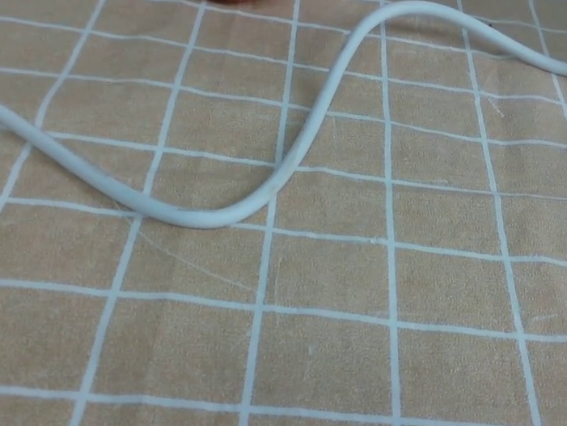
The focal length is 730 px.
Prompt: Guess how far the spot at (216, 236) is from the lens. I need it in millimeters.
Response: It's about 269 mm away.

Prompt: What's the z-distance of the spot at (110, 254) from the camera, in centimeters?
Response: It's roughly 25.8 cm from the lens.

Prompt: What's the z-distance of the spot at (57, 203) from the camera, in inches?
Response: 10.8 in, roughly.

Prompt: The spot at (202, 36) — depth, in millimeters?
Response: Its depth is about 363 mm.

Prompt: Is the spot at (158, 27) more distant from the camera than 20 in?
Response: No.

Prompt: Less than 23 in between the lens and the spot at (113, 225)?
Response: Yes.

